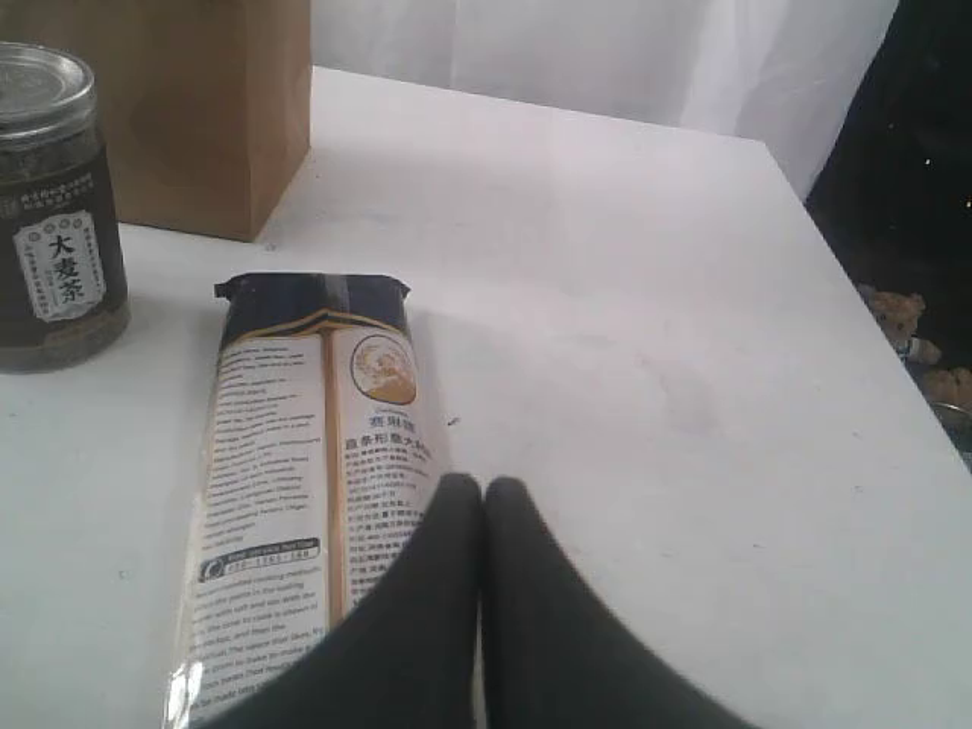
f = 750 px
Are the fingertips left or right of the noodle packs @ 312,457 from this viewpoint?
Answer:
right
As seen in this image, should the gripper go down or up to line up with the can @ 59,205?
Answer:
up
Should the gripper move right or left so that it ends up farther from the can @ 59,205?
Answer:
right
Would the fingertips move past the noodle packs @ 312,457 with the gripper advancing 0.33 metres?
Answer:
yes
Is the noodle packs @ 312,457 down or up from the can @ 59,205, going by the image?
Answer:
down
